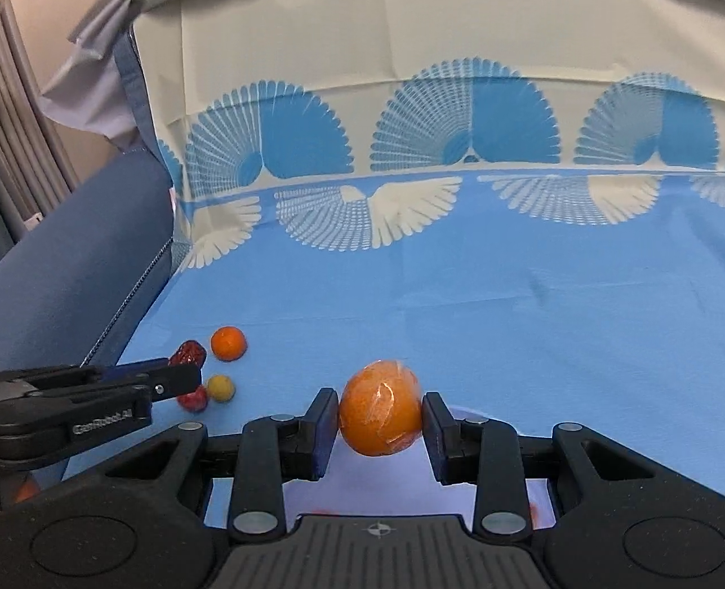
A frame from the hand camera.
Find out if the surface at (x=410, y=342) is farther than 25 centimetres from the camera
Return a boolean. true
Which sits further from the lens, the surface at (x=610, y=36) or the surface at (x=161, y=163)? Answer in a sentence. That would be the surface at (x=161, y=163).
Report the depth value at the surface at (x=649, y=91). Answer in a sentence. It's 46 centimetres away.
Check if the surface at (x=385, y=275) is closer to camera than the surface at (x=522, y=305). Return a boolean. false
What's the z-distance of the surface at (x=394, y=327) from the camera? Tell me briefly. Looks like 41 centimetres.
